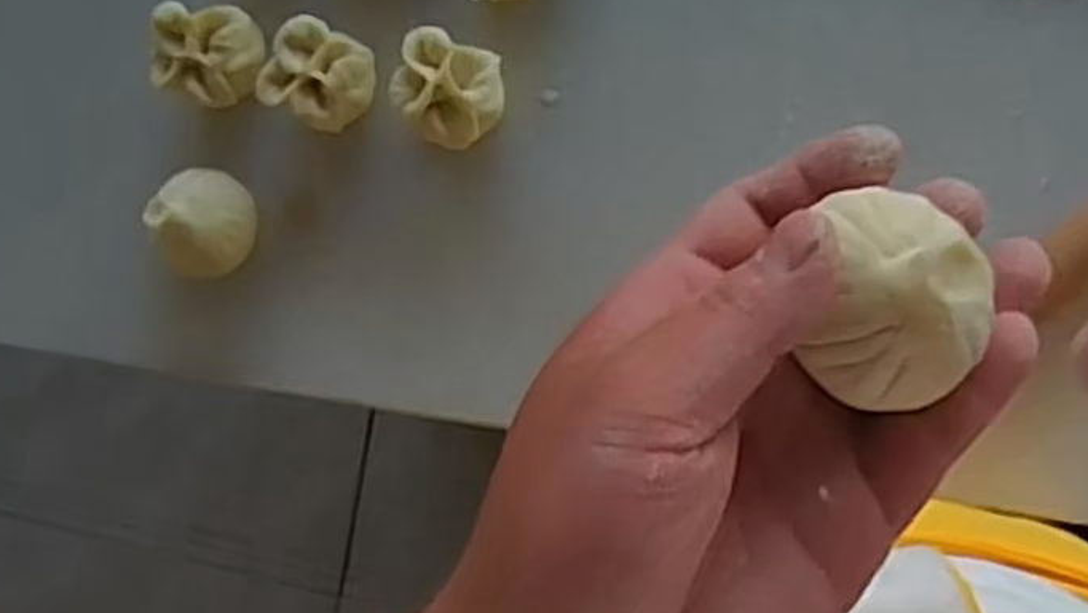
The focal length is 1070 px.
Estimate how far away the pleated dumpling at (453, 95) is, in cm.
47.7
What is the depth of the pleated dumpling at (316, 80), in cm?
48.6
